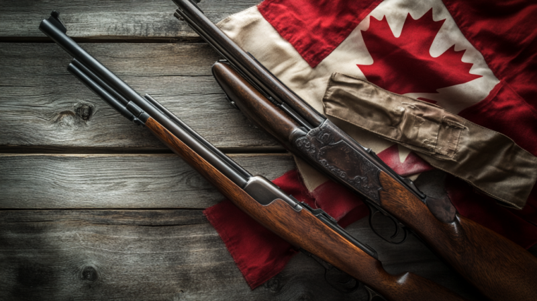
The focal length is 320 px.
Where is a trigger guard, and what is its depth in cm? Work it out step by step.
Location: (395, 223)
Edge pixels: (369, 210), (405, 240)
Apparent size = sqrt((405 - 369)^2 + (240 - 210)^2) = 47 px
True size: about 7.5 cm
Depth = focal length * true size / apparent size = 320 * 7.5 / 47 = 51.1 cm
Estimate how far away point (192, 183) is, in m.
0.567
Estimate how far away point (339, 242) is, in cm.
46.0
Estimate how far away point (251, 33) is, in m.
0.554
